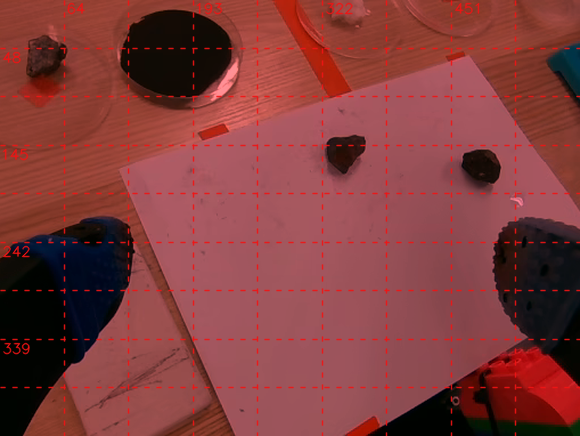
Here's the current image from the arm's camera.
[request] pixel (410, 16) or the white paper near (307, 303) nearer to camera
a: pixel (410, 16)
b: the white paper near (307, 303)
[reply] b: the white paper near (307, 303)
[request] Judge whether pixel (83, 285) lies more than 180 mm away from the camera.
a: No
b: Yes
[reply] a: No
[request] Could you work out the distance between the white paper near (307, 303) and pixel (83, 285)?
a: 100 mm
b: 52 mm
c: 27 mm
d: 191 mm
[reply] d: 191 mm
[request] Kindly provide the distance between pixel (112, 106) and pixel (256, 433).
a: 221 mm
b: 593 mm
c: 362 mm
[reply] a: 221 mm
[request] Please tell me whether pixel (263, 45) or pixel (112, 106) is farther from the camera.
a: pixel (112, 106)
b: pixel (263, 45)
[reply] b: pixel (263, 45)
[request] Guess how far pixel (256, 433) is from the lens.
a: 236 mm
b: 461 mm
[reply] a: 236 mm
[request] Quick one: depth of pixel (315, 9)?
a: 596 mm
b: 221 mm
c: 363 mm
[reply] c: 363 mm
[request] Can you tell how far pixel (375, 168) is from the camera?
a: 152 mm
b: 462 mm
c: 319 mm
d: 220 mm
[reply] c: 319 mm
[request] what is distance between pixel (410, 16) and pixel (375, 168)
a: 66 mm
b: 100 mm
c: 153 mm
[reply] c: 153 mm
